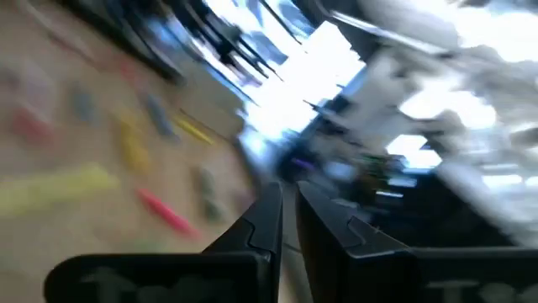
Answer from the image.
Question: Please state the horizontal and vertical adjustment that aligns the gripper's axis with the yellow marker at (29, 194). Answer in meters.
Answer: The alignment correction needed for the yellow marker at (29, 194) in the tool frame is 0.218m left and 0.064m down.

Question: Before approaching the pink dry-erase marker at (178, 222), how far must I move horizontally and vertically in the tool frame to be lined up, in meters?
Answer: To line the gripper up with the pink dry-erase marker at (178, 222) in its own frame, it should move 0.121m left and 0.149m down.

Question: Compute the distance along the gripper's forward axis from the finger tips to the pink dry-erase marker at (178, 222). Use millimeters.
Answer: The forward distance from the fingertips along the approach axis to the pink dry-erase marker at (178, 222) is 190mm.

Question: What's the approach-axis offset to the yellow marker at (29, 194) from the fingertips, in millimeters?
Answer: Depth-wise, along the approach, the yellow marker at (29, 194) lies in front of the fingers by 111mm.

